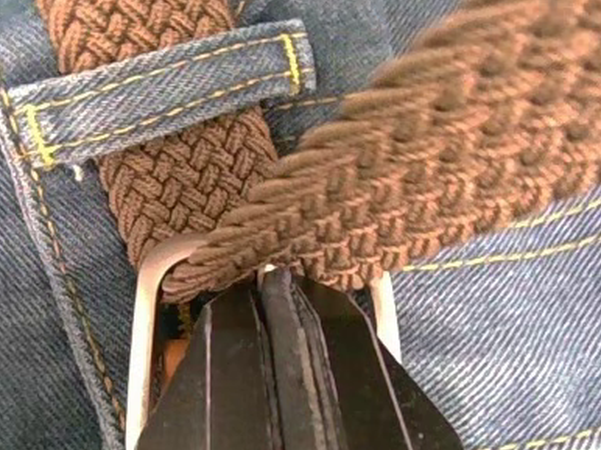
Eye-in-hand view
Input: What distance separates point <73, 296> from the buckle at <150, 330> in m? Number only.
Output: 0.018
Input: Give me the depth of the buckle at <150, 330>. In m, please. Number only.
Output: 0.085
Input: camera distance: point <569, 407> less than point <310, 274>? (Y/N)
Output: N
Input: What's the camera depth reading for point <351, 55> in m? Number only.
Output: 0.116
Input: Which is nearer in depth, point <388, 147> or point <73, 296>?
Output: point <388, 147>
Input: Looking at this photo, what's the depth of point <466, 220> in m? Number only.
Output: 0.075
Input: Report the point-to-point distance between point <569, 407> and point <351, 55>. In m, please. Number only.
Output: 0.072
